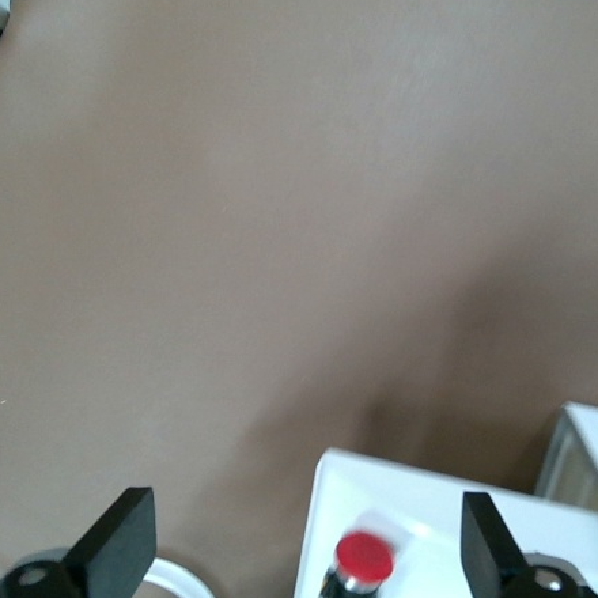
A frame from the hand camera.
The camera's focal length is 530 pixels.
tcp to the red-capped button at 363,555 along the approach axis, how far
159 millimeters.
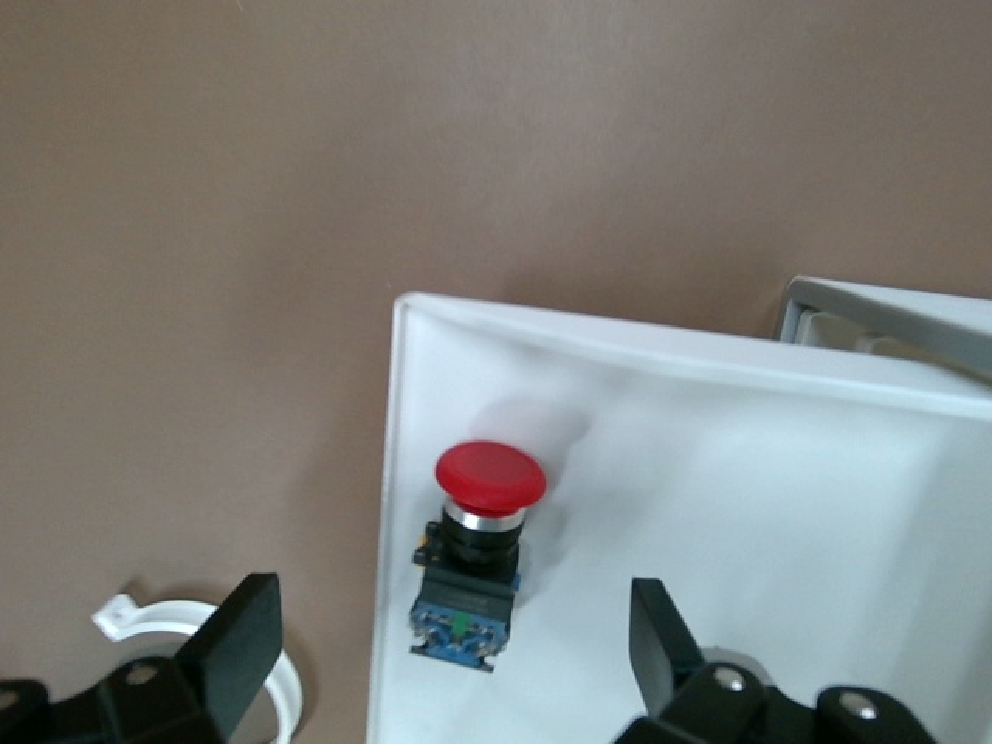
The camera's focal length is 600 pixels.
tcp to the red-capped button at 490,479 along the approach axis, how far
42 millimeters.
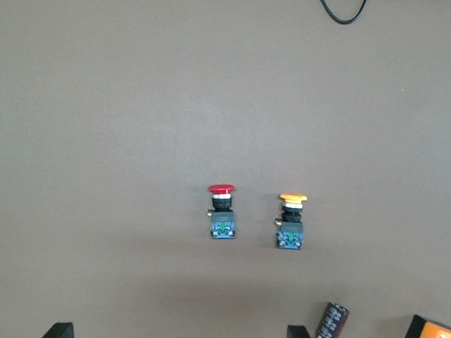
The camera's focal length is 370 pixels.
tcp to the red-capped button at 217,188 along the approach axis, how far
370 millimeters.
